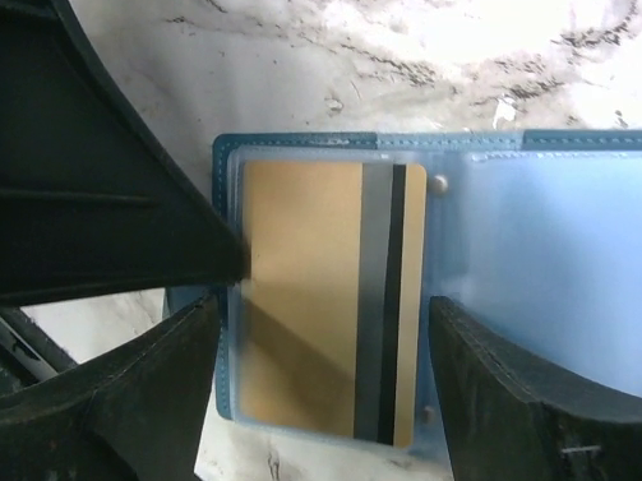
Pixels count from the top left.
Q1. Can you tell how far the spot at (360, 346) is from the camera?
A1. 0.151 m

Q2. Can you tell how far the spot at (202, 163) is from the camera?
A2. 0.182 m

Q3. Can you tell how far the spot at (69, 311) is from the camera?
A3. 0.215 m

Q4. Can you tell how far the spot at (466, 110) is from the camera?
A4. 0.146 m

